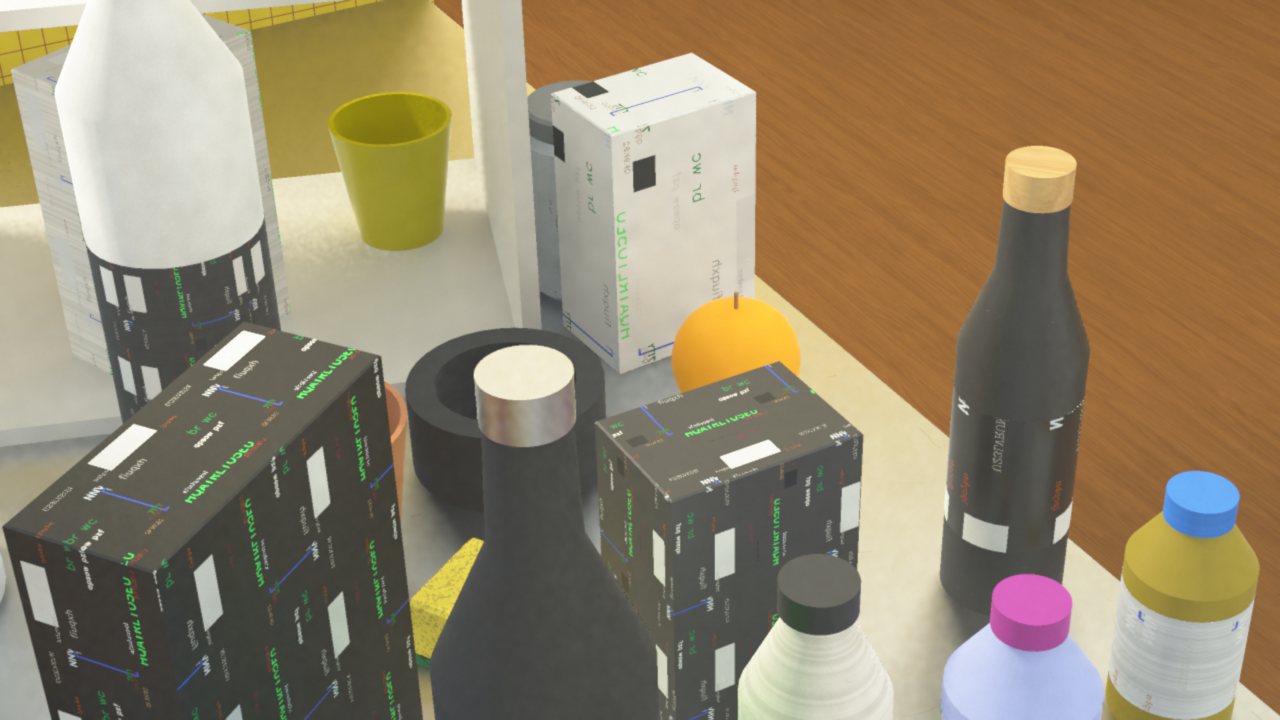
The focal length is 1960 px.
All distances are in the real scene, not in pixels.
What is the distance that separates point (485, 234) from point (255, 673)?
57.1 centimetres

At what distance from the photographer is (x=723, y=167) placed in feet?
3.62

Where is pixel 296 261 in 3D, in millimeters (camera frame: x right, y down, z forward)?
(-215, -62, 1232)

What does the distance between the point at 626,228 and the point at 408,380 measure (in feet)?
0.49

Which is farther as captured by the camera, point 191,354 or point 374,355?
point 191,354

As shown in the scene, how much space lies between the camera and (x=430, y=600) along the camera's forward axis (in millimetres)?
909

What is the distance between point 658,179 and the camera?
1.08 metres

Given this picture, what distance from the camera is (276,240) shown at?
115.0 centimetres

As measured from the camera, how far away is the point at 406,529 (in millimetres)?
1018

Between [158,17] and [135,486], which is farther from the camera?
[158,17]

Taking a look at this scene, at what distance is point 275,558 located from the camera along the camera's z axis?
71.6 centimetres

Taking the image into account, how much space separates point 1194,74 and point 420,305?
6.457 ft

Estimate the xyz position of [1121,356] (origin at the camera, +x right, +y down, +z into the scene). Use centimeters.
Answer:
(55.1, -0.4, 224.6)

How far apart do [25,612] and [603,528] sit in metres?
0.26

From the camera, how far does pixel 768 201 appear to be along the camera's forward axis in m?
2.58

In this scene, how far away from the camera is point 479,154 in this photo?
4.232 ft

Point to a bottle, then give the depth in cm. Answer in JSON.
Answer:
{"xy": [1183, 607], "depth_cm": 83.2}

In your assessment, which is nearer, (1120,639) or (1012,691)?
(1012,691)
